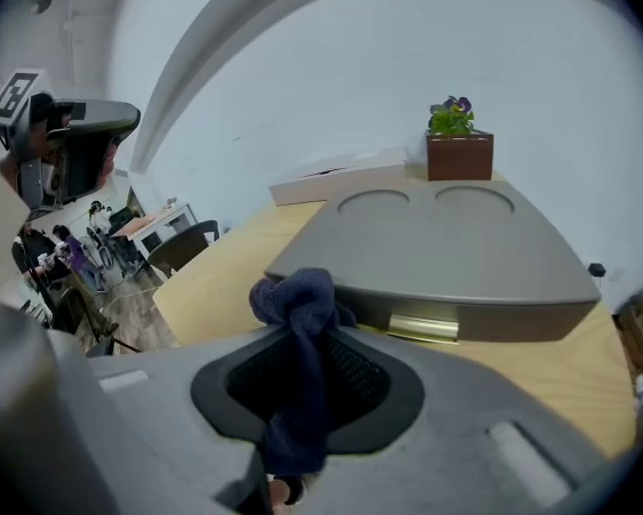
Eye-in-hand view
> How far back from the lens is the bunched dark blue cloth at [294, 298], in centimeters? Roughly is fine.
11 cm
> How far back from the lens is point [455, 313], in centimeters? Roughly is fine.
8 cm
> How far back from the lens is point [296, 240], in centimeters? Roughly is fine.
16 cm
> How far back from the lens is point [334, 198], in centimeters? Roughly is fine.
23 cm
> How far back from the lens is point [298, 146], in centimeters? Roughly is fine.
56 cm
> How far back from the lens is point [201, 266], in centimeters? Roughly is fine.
28 cm
